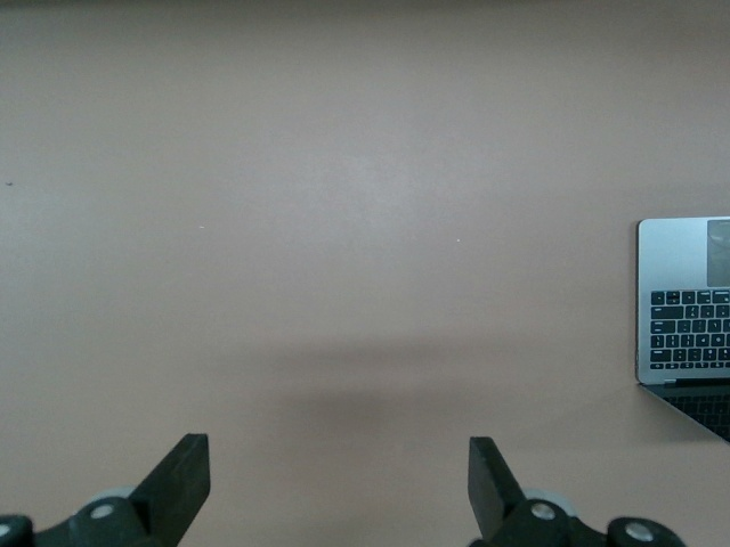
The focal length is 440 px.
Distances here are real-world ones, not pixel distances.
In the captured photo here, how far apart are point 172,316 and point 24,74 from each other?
0.360 metres

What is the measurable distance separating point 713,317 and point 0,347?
3.035 feet

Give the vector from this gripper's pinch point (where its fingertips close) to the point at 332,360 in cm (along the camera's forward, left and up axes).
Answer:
(40.8, 3.6, -4.4)

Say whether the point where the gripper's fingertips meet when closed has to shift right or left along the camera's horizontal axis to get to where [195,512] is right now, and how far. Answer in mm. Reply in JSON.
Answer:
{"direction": "left", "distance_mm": 44}

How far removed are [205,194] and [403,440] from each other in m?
0.408

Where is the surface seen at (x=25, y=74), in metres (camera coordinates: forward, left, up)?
(0.560, 0.437, 0.260)

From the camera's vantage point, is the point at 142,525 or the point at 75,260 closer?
the point at 142,525

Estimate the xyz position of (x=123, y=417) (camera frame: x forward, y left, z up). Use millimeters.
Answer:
(584, 326, -185)

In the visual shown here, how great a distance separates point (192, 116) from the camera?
559mm

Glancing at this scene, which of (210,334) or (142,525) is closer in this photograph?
(142,525)

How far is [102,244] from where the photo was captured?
57.1 centimetres

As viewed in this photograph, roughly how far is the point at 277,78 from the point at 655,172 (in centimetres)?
48.9

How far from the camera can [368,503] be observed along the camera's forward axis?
22.92 inches

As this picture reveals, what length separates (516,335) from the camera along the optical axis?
56.6cm

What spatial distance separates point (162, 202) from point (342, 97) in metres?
0.267

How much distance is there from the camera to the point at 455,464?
577mm

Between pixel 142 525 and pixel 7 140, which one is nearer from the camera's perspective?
pixel 142 525

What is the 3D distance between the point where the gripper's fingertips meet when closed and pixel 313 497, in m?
0.482

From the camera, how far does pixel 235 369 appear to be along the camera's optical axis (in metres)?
0.576

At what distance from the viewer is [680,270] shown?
55.0 cm

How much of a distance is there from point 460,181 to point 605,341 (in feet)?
0.908

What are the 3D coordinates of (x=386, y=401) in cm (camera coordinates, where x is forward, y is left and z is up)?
(57.4, -2.3, -16.0)

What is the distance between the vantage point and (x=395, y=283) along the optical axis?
565 mm

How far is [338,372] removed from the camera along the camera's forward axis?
0.573m

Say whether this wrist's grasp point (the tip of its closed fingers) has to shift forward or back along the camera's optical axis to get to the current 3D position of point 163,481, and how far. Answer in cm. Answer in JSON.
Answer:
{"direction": "back", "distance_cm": 4.6}
